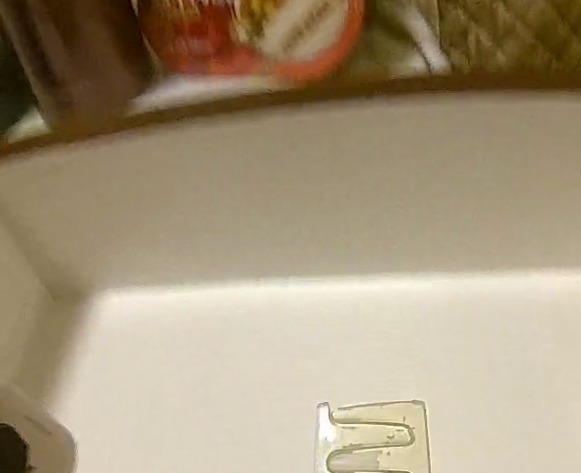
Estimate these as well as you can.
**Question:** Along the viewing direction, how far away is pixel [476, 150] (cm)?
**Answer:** 26

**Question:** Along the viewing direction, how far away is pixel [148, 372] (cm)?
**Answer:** 32

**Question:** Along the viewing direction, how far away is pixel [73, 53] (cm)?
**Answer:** 50

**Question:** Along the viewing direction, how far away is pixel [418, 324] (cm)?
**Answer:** 30

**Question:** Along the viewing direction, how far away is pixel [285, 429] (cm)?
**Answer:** 28

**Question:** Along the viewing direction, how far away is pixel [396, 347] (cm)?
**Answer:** 30

